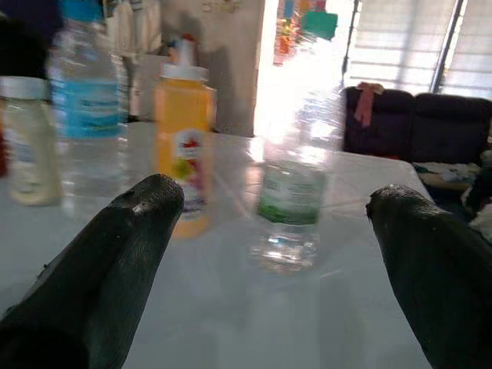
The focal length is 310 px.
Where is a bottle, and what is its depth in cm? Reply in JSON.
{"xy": [88, 77], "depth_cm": 28.3}
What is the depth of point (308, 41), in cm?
22.8
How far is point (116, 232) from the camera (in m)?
0.064
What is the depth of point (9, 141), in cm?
32.2
